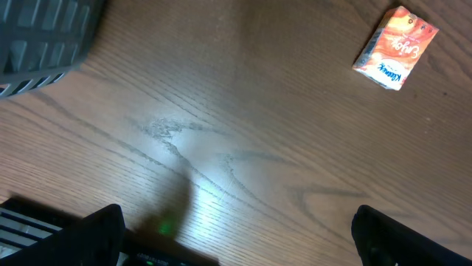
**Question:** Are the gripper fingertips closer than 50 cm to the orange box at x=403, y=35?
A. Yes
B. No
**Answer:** A

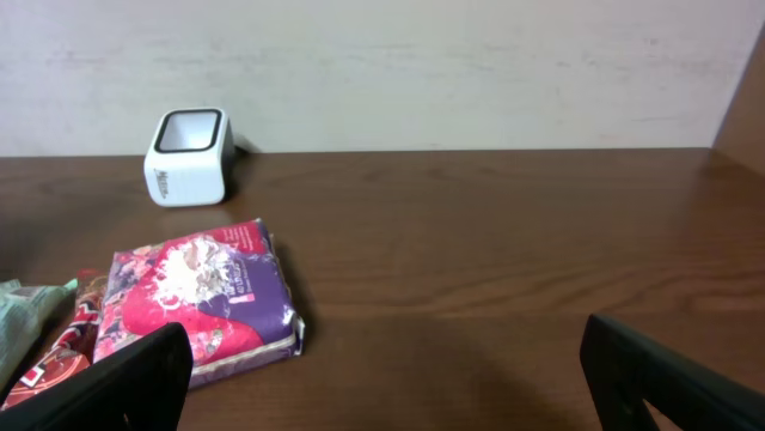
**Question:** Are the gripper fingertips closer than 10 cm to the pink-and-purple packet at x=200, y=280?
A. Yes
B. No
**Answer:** B

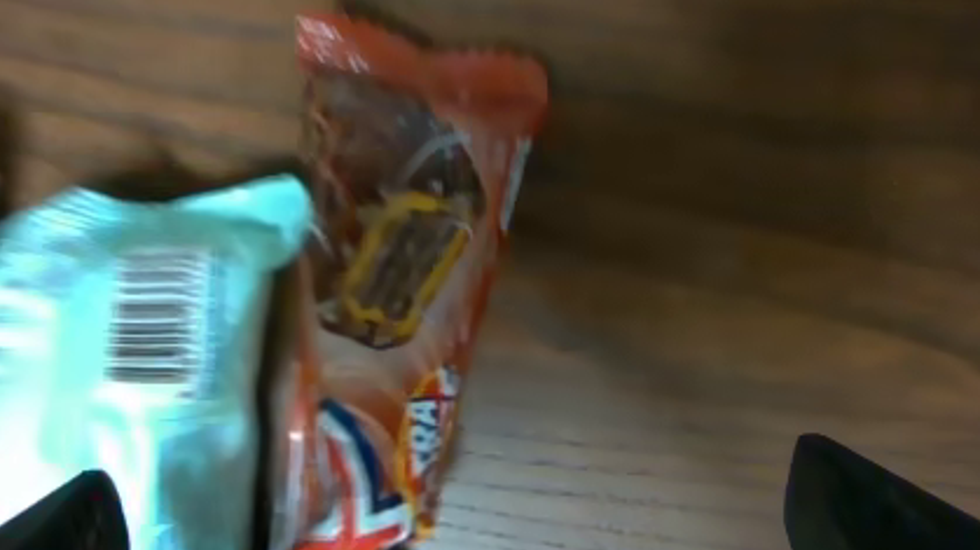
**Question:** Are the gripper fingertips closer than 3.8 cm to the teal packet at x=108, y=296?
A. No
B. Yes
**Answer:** A

